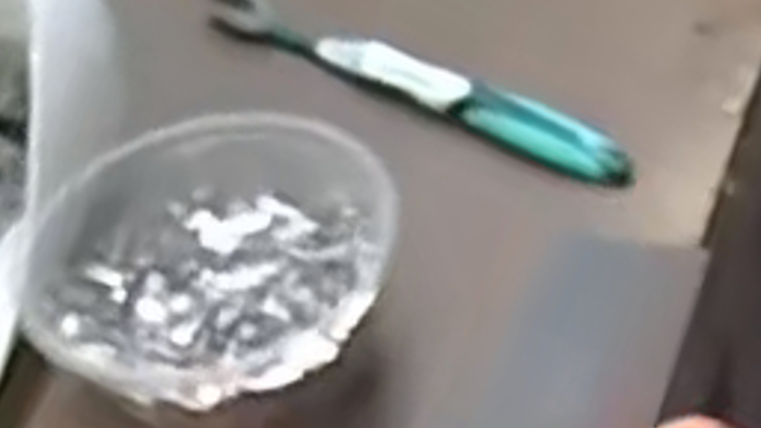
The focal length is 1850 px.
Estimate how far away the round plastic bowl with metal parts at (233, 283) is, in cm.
53.2
